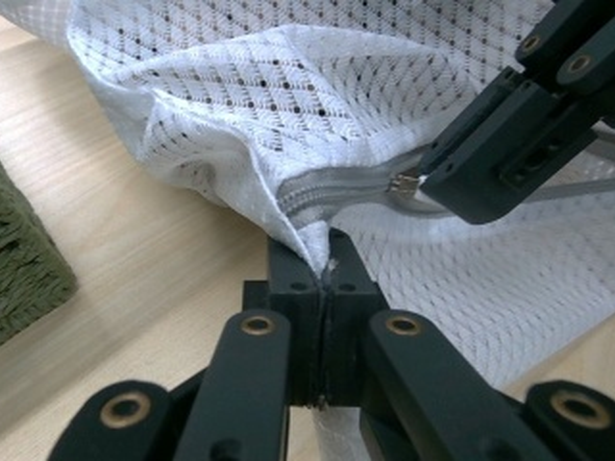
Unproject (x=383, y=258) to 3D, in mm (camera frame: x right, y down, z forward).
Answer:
(29, 11, 164)

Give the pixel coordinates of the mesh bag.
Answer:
(364, 106)

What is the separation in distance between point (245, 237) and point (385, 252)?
0.238 ft

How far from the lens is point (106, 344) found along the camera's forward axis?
6.58 inches

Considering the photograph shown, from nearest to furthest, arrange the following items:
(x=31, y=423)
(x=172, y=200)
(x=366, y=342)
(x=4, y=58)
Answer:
(x=366, y=342), (x=31, y=423), (x=172, y=200), (x=4, y=58)

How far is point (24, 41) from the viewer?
0.295 metres

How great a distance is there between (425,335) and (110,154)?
218mm

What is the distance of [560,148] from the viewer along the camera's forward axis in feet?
0.327

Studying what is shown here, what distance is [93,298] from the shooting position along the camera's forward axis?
179mm

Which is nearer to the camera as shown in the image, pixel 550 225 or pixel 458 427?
pixel 458 427

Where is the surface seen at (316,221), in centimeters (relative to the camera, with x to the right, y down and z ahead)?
(0.2, -0.2, 11.1)

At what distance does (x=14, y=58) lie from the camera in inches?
11.13

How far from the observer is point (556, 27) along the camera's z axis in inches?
4.52

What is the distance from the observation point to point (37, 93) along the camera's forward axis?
26.0 centimetres

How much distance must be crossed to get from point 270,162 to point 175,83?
7.1 cm

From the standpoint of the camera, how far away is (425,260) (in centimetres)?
17.7

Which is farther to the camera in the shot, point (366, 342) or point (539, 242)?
point (539, 242)

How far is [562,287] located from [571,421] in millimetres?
158
